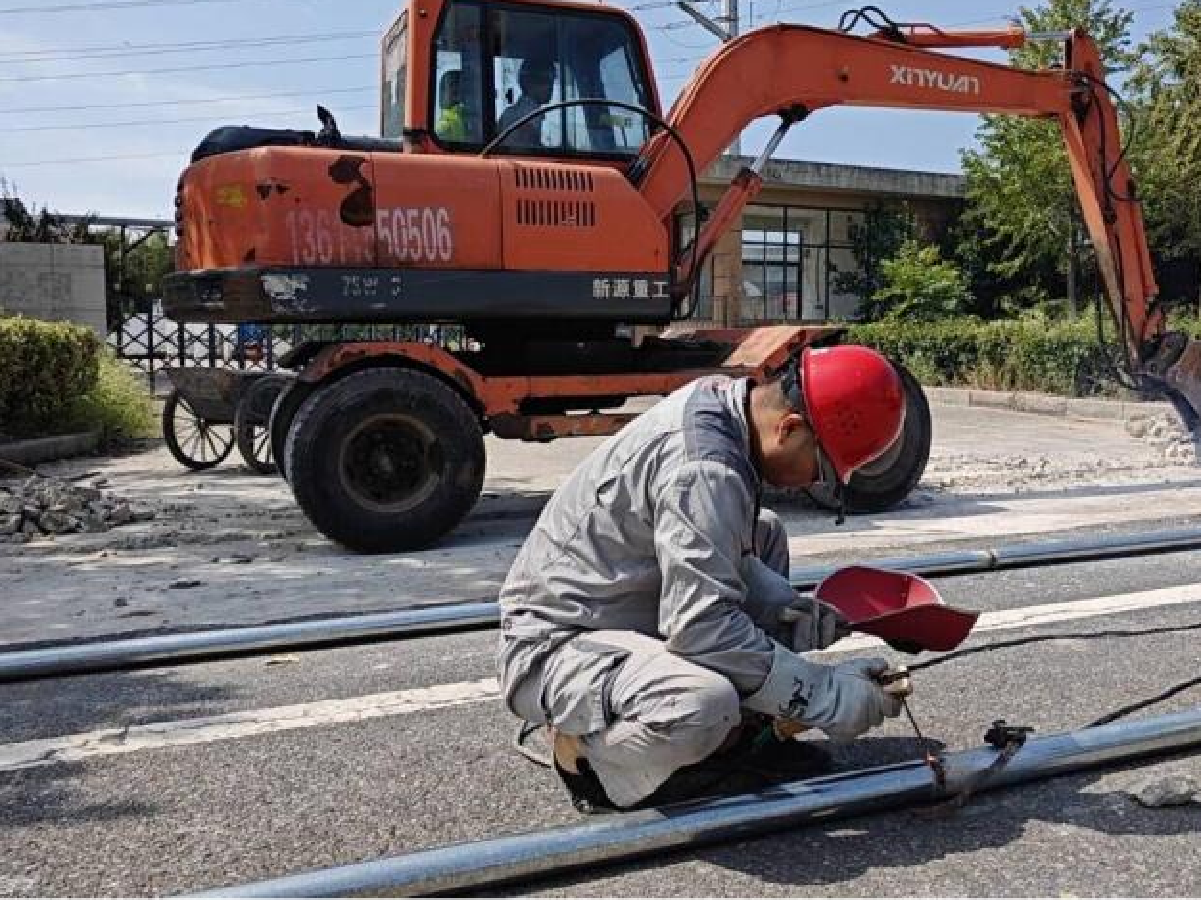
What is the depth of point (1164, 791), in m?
3.16
